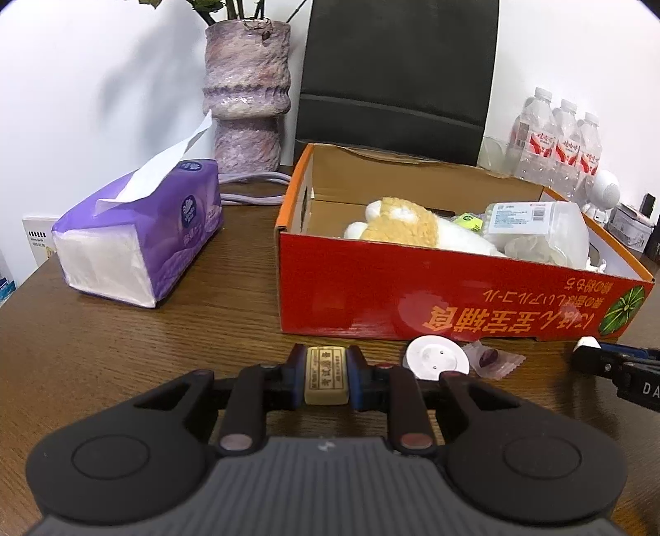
I want to know how far the spot at pixel (x=483, y=270) is from the camera. Reply in plain English.
The distance between the lens and the spot at pixel (x=483, y=270) is 15.4 cm.
Where along the depth axis is the spot at pixel (x=291, y=64), counting from the camera? Reply in plain English.
The depth of the spot at pixel (x=291, y=64) is 41.3 cm.
What is the distance between the camera and the spot at pixel (x=348, y=127)? Reply in plain English.
Measured from the camera, the spot at pixel (x=348, y=127) is 38.3 cm away.
The spot at pixel (x=108, y=402) is how far from the spot at pixel (x=483, y=270)? Reply in plain English.
The direct distance between the spot at pixel (x=483, y=270) and the spot at pixel (x=108, y=402) works out to 22.6 cm.
